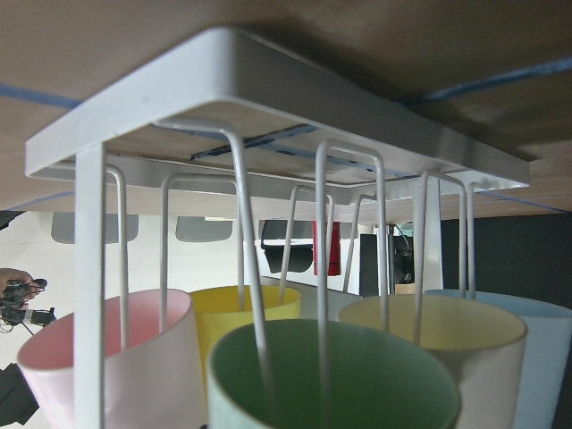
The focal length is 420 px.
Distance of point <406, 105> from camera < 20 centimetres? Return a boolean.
true
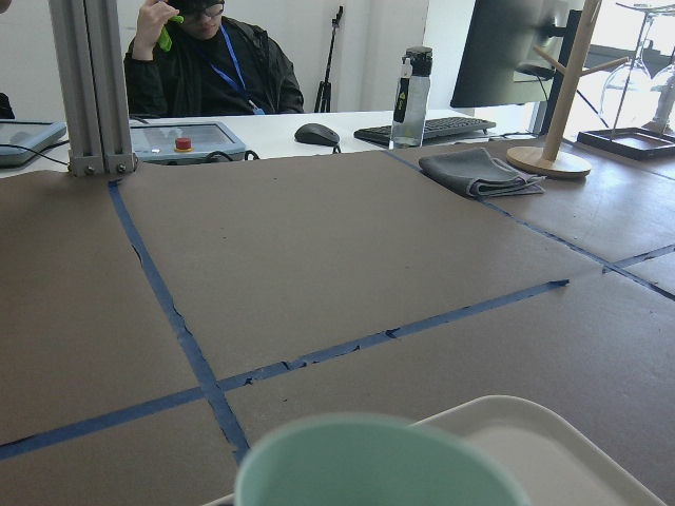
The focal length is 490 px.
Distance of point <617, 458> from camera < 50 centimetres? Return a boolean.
true
